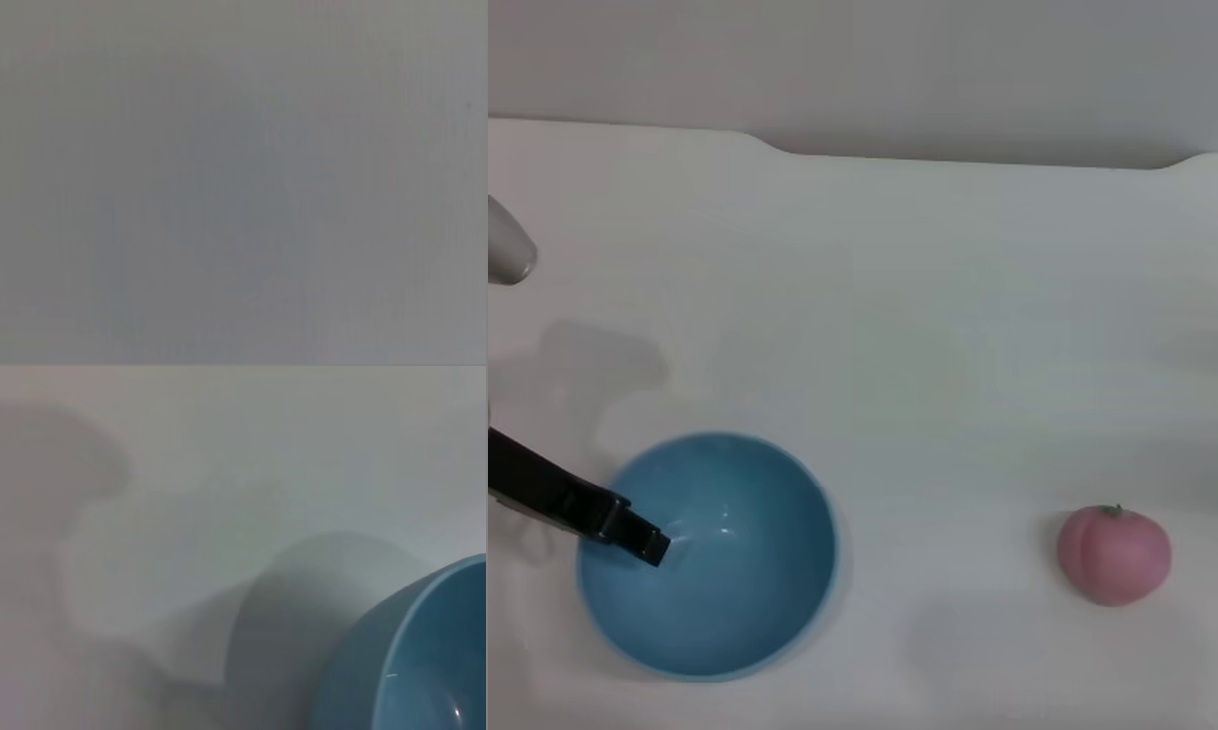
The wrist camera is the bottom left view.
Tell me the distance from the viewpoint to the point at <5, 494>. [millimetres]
202
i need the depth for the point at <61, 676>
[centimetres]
19.7
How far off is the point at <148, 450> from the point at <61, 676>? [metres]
0.101
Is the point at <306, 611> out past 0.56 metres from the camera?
no
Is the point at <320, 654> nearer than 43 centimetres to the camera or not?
yes
